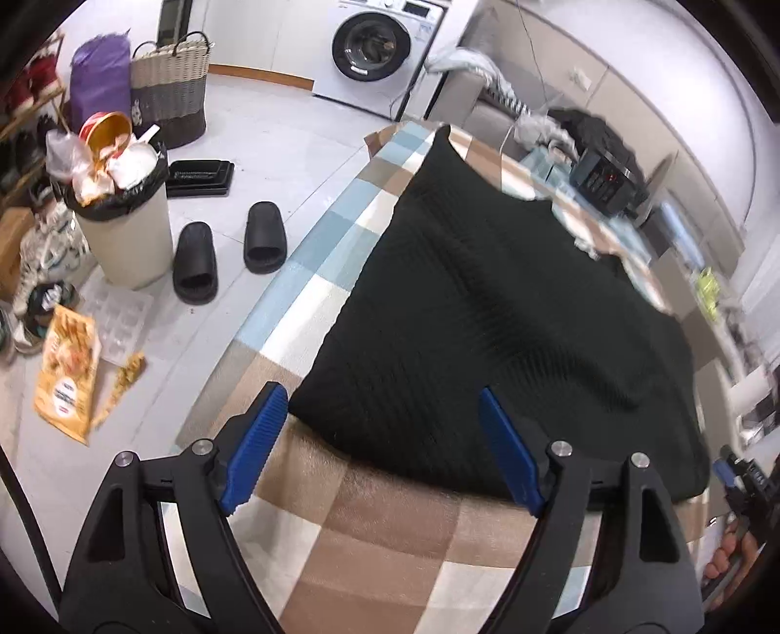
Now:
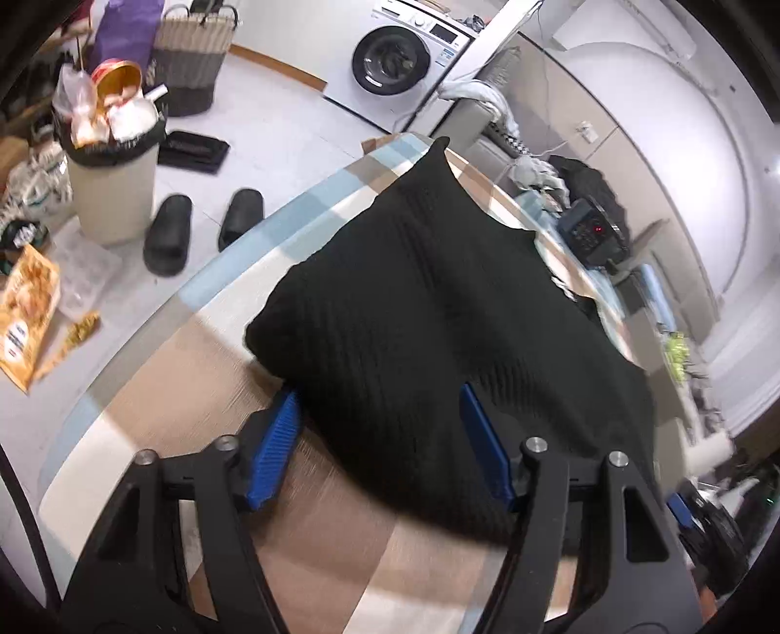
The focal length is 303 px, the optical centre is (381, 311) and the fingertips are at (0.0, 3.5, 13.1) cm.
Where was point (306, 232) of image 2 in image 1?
[338, 252]
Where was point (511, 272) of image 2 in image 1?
[533, 251]
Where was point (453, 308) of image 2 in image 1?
[485, 302]
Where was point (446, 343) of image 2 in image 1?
[484, 339]
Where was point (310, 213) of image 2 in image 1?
[337, 232]
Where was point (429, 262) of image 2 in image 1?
[458, 267]
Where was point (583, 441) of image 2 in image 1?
[622, 399]
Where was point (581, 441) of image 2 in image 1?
[621, 399]
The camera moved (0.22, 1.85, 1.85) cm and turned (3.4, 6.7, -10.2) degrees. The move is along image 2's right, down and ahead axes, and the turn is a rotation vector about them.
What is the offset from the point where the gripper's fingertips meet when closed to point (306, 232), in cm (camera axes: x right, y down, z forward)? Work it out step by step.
Match in image 1: (338, 252)
Lens distortion: too large to triangulate
Depth: about 21.7 cm
Right of the camera: about -5.6 cm
Down from the camera: about -6.0 cm
From the fingertips = (right, down, depth) - fingertips = (-5.6, -6.0, 21.7) - (0.0, 3.5, 13.1) = (-5.6, -9.5, 8.6) cm
If I closed now, would that point be between the fingertips? no
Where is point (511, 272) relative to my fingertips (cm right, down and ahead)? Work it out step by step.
Match in image 1: (533, 251)
Lens distortion: large, but it has little effect on this depth
Without the rotation = (533, 251) rotated by (-3.4, -6.7, 10.2) degrees = (496, 295)
Disparity in y = 295 - 272 = 23 px
Pixels from centre = 295 - 311 = -16 px
Depth = (focal length * move down - pixels from centre * move ahead) / disparity = (303 * 1.85 - (-16) * 1.85) / 23 = (560.55 - (-29.6)) / 23 = 590.15 / 23 = 25.7 cm
Right of the camera: about 11.9 cm
Down from the camera: about -3.6 cm
From the fingertips = (right, down, depth) - fingertips = (11.9, -3.6, 25.7) - (0.0, 3.5, 13.1) = (11.9, -7.1, 12.6) cm
If I closed now, would that point be between the fingertips? no
